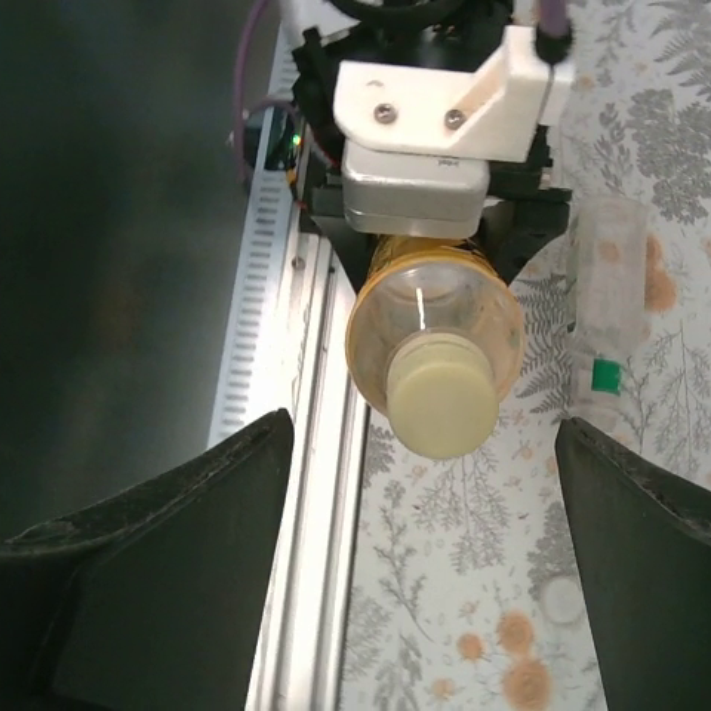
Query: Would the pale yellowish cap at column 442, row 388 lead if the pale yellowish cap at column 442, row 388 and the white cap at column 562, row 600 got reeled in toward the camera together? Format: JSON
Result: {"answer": "yes"}
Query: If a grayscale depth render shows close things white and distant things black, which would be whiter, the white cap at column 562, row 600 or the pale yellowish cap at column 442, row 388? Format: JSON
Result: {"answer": "the pale yellowish cap"}
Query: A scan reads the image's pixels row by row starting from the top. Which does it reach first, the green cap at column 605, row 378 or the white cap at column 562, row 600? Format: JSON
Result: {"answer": "the green cap"}
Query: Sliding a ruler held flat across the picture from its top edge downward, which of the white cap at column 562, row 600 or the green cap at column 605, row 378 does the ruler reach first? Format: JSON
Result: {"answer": "the green cap"}
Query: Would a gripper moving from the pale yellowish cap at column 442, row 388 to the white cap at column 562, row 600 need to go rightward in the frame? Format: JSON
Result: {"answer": "yes"}
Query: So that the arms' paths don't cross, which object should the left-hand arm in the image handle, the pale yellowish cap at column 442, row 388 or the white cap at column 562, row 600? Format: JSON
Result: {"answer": "the pale yellowish cap"}
